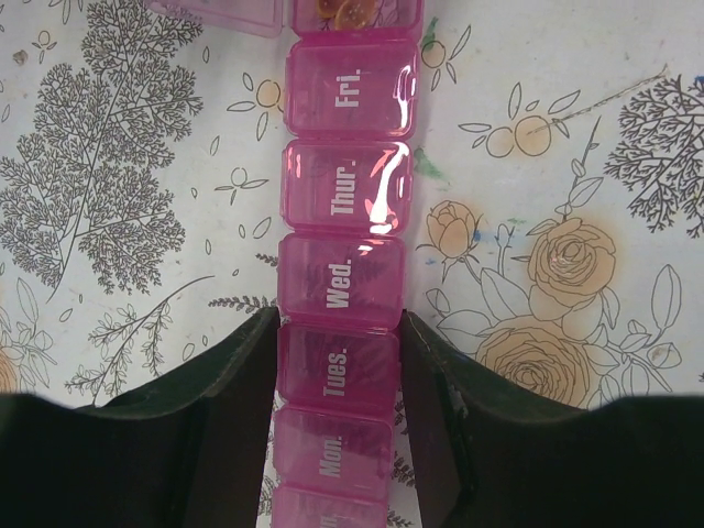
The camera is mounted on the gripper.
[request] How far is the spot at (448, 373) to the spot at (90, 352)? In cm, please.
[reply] Best guess: 16 centimetres.
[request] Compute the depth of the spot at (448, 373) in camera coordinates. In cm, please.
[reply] Somewhere near 9 centimetres.
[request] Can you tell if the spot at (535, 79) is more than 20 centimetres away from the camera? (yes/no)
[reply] No
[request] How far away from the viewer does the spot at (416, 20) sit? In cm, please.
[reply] Depth: 12 centimetres.
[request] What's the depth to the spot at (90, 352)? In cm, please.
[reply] Roughly 18 centimetres from the viewpoint.
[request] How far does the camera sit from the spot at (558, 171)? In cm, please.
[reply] 14 centimetres, roughly.
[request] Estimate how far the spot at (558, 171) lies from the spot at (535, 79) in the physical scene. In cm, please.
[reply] It comes to 3 centimetres.
